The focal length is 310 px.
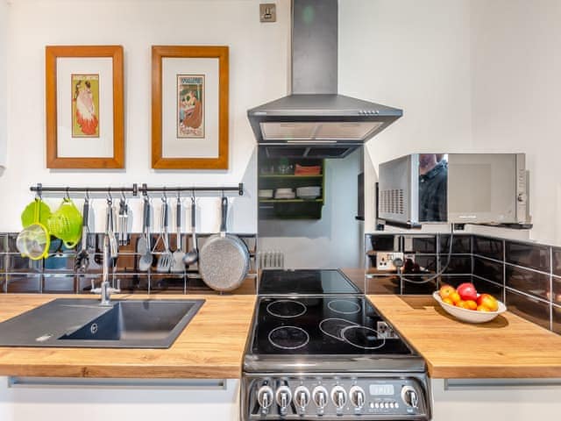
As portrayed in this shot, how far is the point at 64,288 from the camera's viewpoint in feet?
5.16

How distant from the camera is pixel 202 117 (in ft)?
5.14

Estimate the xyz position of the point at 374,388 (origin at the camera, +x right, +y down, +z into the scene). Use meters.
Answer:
(0.28, 0.52, 0.92)

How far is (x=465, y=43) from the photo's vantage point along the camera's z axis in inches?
62.6

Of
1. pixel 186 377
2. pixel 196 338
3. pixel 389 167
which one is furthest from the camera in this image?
pixel 389 167

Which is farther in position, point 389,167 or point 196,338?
point 389,167

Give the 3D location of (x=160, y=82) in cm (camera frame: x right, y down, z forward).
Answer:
(-59, -64, 156)

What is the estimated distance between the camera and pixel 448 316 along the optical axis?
1295mm

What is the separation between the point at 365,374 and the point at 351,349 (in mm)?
100

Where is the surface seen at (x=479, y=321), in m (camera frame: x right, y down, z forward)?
(0.76, 0.42, 1.20)

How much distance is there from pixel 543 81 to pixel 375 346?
1.17m

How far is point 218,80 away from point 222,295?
3.50ft

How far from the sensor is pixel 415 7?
159 centimetres

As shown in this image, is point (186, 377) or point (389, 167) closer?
point (186, 377)

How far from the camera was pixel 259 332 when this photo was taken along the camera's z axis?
3.78 ft

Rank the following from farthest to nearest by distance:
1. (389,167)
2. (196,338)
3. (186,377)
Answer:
(389,167), (196,338), (186,377)

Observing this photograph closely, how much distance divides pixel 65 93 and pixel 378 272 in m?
1.81

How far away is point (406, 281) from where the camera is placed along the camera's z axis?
1567mm

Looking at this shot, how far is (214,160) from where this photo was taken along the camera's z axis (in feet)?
5.15

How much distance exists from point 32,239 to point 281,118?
1.29 metres

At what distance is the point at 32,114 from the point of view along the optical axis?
1592 millimetres

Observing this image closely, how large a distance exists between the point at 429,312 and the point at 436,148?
2.65ft

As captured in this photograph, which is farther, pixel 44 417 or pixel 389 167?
pixel 389 167
